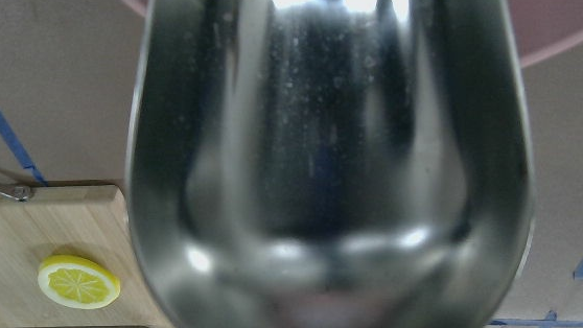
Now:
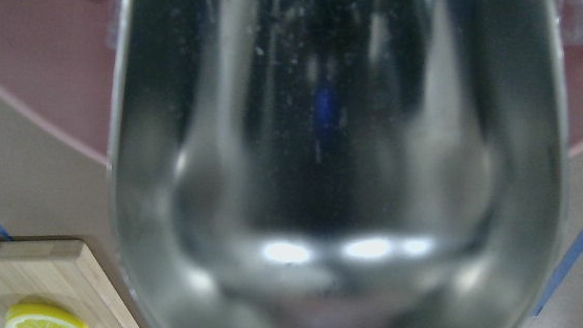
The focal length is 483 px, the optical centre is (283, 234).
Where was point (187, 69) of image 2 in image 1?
moved
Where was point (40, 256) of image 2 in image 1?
[74, 199]
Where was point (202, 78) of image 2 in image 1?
moved
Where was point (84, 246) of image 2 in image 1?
[117, 190]
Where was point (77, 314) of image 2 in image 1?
[109, 268]
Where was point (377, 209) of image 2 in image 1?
moved
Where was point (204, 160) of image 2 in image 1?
moved
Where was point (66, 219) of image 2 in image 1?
[101, 161]
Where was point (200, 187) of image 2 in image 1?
moved
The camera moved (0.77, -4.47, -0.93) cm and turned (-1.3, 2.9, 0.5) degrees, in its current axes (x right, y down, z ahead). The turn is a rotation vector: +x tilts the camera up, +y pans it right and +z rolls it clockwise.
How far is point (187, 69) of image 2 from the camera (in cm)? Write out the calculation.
Match in image 1: it moved, so can't triangulate
Depth by eye ≈ 9.7 cm
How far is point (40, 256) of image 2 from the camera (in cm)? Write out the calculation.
Match in image 1: (74, 199)
Lens distortion: small
Without the rotation = (74, 199) rotated by (1.3, -2.9, -0.5) degrees = (44, 189)
Shift in y = 189 − 256 = -67 px
Pixels from centre = 189 − 234 = -45 px
Depth = (focal length × move down − pixels from centre × move ahead) ÷ shift = (483 × (-4.47) − (-45) × (-0.93)) ÷ (-67) = (-2159.01 − 41.85) ÷ (-67) = -2200.86 ÷ (-67) = 32.8 cm
